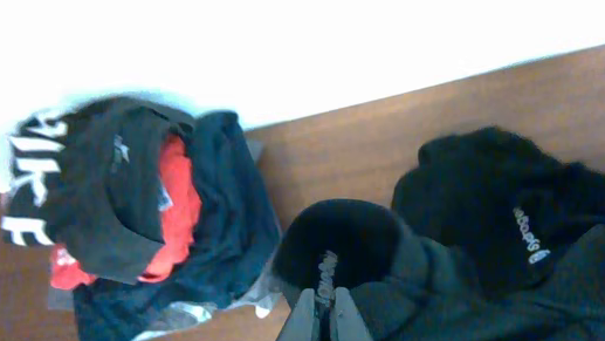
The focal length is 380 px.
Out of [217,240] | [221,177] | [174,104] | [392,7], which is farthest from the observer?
[174,104]

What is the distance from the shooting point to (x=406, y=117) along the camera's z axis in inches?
20.26

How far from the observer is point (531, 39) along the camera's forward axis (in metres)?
0.454

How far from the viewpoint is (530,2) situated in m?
0.403

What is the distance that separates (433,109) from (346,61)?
0.139 meters

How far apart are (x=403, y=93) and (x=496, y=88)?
0.124 metres

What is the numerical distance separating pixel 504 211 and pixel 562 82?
197 millimetres

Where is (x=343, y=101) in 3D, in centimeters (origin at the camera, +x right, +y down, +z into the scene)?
(6.0, -9.9, 54.5)

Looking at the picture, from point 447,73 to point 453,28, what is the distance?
0.271 feet

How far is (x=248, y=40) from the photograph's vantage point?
0.427 m

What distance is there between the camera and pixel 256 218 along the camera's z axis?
18.73 inches

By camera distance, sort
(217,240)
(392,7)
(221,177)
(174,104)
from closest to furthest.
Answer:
(392,7) → (217,240) → (221,177) → (174,104)

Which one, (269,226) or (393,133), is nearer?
(269,226)

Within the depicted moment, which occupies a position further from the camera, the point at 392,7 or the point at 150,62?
the point at 150,62

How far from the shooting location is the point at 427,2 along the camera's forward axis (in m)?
0.395

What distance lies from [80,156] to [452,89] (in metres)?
0.471

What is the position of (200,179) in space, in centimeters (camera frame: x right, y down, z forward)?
(-12.5, 1.2, 48.1)

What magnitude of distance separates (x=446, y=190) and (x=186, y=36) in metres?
0.340

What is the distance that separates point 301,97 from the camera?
52.8 cm

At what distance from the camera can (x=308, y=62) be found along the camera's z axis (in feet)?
1.525

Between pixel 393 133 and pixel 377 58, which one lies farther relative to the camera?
pixel 393 133

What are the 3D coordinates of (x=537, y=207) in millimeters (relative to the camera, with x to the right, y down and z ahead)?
(268, 43, 412)

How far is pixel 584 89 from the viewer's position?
0.454m
